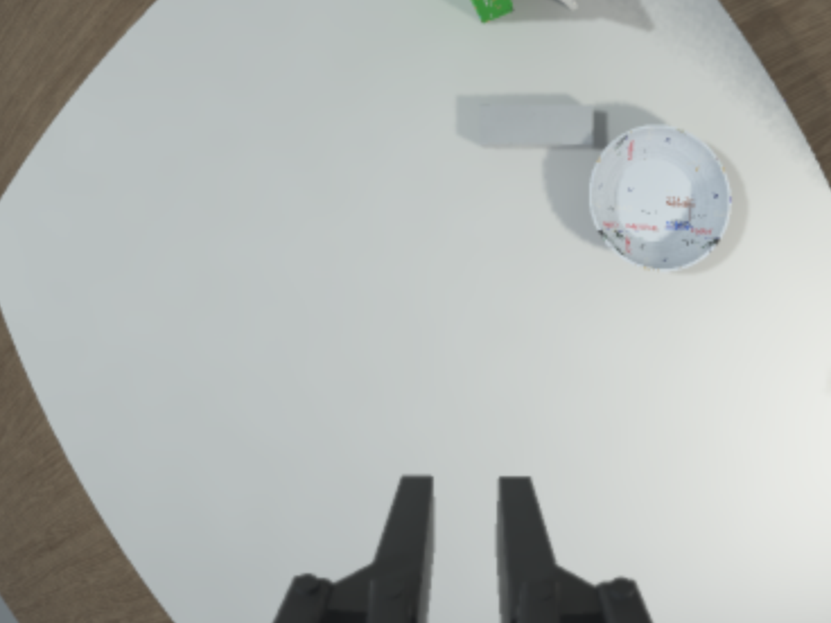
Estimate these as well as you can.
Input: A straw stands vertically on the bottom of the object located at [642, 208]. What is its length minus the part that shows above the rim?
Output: 3 centimeters
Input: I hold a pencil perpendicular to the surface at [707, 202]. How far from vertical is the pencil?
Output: 53 degrees
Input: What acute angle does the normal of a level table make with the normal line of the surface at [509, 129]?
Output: 0 degrees
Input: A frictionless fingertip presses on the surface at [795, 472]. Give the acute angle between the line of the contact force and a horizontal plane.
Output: 90 degrees
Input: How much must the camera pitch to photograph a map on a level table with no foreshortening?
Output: 18 degrees
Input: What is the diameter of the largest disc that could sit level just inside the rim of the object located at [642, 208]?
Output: 12 centimeters
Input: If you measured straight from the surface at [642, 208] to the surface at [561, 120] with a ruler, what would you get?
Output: 11 centimeters
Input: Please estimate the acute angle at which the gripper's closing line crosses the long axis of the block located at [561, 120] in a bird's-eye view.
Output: 0 degrees
